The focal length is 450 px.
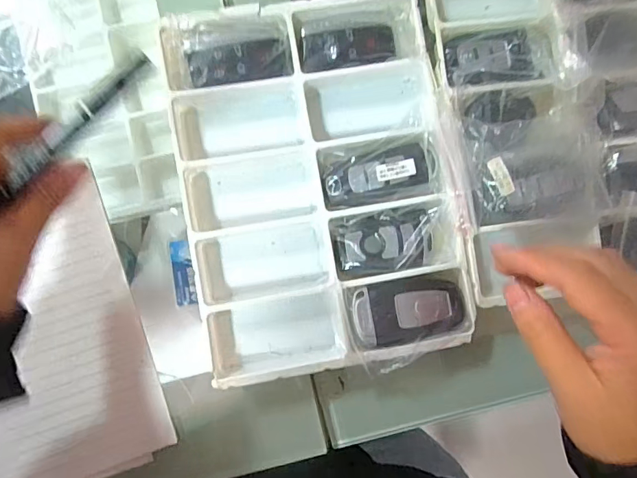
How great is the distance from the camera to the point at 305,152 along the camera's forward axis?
0.979 ft

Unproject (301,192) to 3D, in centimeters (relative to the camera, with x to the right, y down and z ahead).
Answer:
(-1.2, -3.2, 31.3)

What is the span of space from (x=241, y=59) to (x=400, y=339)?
209 millimetres

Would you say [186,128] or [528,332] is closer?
[528,332]

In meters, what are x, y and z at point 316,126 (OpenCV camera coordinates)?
(-0.001, -0.078, 0.312)

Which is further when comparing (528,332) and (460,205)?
(460,205)

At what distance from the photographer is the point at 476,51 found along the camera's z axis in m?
0.305

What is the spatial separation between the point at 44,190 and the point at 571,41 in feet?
1.077

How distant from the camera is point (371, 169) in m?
0.295

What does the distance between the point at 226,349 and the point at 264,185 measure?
114 mm

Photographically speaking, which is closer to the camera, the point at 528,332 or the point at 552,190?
the point at 528,332

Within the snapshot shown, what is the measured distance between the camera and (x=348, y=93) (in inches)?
12.37

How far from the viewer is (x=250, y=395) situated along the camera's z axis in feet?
1.017

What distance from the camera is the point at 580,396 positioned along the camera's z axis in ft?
0.661

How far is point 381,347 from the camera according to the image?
0.934 feet

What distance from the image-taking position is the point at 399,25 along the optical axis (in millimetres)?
313

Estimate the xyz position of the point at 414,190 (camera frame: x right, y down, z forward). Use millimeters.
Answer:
(64, -32, 297)

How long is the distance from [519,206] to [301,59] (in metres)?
0.173

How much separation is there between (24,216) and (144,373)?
0.137 m

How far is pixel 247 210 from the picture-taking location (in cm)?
31.0

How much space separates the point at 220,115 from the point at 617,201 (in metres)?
0.270
